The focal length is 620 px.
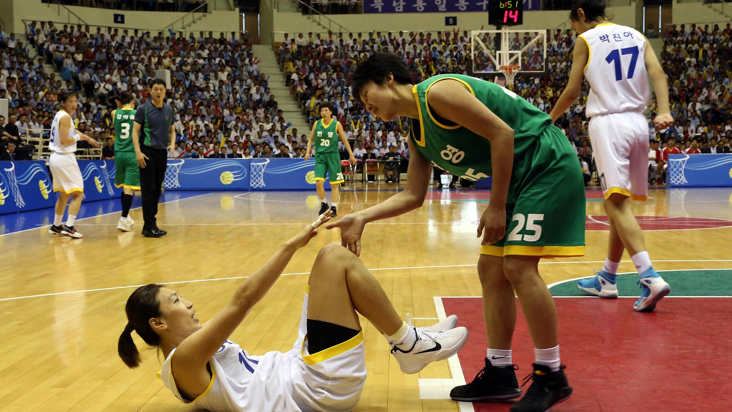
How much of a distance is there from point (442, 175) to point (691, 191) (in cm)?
764

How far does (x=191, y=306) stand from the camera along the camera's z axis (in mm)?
2283

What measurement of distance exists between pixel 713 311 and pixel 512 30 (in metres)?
16.5

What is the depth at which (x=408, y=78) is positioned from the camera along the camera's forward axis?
2.35m

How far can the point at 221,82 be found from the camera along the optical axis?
22859mm

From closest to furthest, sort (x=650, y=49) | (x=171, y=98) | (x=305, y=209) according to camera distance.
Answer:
(x=650, y=49) < (x=305, y=209) < (x=171, y=98)

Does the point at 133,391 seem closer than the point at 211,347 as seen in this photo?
No

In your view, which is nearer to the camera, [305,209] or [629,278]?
[629,278]

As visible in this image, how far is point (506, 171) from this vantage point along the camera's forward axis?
2.21 metres

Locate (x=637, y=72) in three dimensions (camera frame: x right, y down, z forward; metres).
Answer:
(1.73, -0.85, 3.94)

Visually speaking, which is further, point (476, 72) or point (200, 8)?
point (200, 8)

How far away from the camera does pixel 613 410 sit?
232cm

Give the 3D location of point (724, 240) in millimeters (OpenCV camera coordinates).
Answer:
(3853, 371, 6676)

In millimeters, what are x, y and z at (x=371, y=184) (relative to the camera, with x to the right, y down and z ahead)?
(159, -674, 19422)

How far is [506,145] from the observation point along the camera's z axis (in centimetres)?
219

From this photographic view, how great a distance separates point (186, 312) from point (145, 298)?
0.16 meters

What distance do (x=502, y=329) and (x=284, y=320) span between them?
5.40 feet

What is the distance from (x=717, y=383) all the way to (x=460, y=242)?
4.50 metres

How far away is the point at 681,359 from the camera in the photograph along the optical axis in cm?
286

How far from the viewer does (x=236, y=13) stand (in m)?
25.8

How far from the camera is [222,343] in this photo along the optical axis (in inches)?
82.0

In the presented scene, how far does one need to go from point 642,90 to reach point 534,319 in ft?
7.67

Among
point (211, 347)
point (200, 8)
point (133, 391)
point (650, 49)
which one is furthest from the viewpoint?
point (200, 8)
